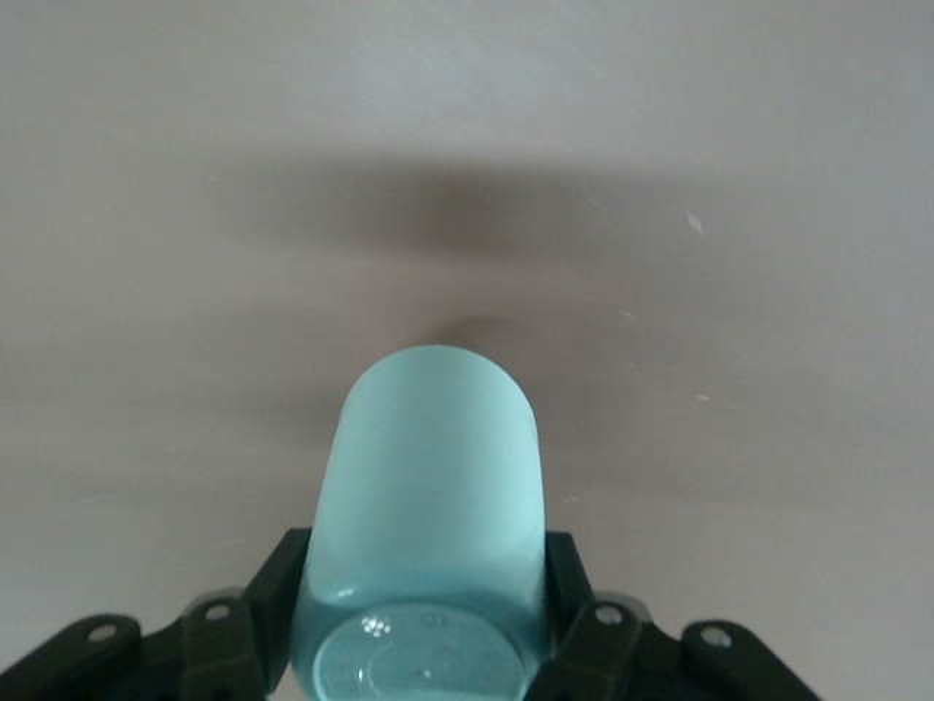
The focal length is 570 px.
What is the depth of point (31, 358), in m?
0.25
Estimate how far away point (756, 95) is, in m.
0.20
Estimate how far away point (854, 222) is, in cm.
22.3
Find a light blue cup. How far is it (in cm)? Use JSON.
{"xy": [419, 606], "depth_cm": 11.8}
